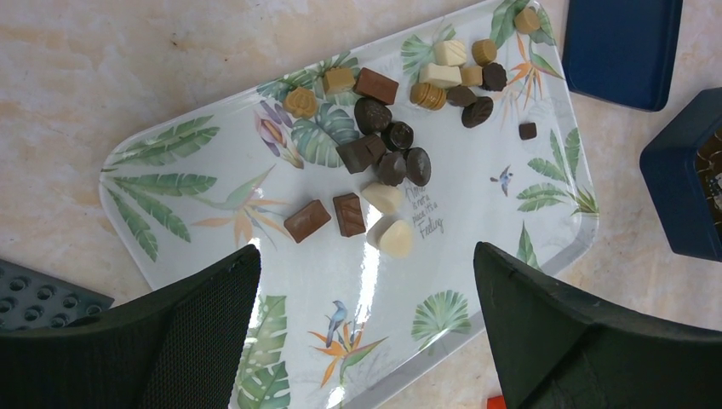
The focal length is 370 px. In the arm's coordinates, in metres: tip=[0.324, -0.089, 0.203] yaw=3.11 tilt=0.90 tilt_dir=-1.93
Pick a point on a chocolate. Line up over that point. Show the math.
Chocolate: pixel (301, 225)
Going straight down, the gripper lands at: (291, 221)
Offset right in the picture ≈ 0.008 m
Offset up in the picture ≈ -0.003 m
Picture right, in the arm's axes = (cos(yaw), sin(yaw)) = (cos(3.11), sin(3.11)) = (-1.000, 0.032)
Picture up, in the arm's axes = (-sin(yaw), cos(yaw)) = (-0.032, -1.000)
Move = offset right × picture right + offset up × picture up = 0.008 × (-1.000, 0.032) + (-0.003) × (-0.032, -1.000) = (-0.008, 0.003) m
Goal = tip + move = (0.324, -0.089) + (-0.008, 0.003) = (0.316, -0.086) m
Length of the move = √((-0.008)² + 0.003²) = 0.009 m
Lined up before moving (within 0.02 m)? 0.009 < 0.02, so yes
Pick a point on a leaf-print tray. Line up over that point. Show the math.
Leaf-print tray: pixel (206, 179)
Going straight down, the gripper lands at: (291, 221)
Offset right in the picture ≈ -0.064 m
Offset up in the picture ≈ 0.034 m
Picture right, in the arm's axes = (cos(yaw), sin(yaw)) = (cos(3.11), sin(3.11)) = (-1.000, 0.032)
Picture up, in the arm's axes = (-sin(yaw), cos(yaw)) = (-0.032, -1.000)
Move = offset right × picture right + offset up × picture up = -0.064 × (-1.000, 0.032) + 0.034 × (-0.032, -1.000) = (0.063, -0.036) m
Goal = tip + move = (0.324, -0.089) + (0.063, -0.036) = (0.387, -0.125) m
Length of the move = √(0.063² + (-0.036)²) = 0.073 m
Lined up before moving (within 0.02 m)? 0.073 ≥ 0.02, so no
